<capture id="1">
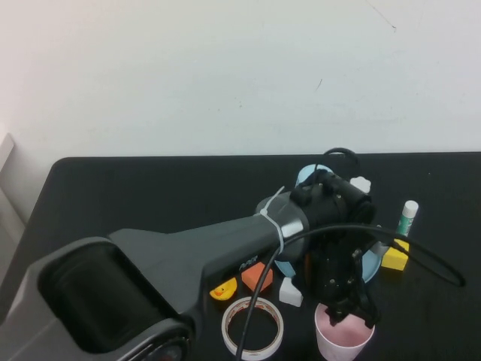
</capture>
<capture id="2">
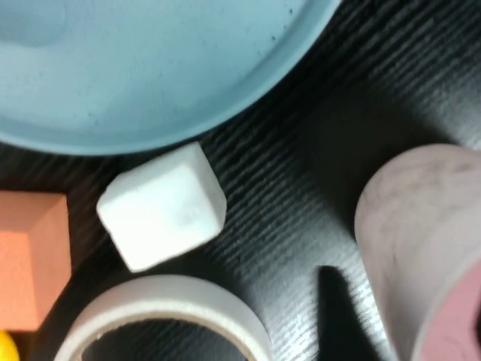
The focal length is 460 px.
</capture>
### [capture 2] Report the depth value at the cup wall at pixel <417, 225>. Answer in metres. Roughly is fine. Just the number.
0.13

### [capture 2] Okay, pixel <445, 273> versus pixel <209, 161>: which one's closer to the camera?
pixel <445, 273>

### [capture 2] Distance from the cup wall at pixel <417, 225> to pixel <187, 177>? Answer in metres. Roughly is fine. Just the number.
0.07

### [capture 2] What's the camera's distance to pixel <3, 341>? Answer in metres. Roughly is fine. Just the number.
0.18

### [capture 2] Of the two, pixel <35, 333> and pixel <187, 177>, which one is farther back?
pixel <35, 333>

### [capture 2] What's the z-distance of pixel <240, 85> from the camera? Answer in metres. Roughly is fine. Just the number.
0.16

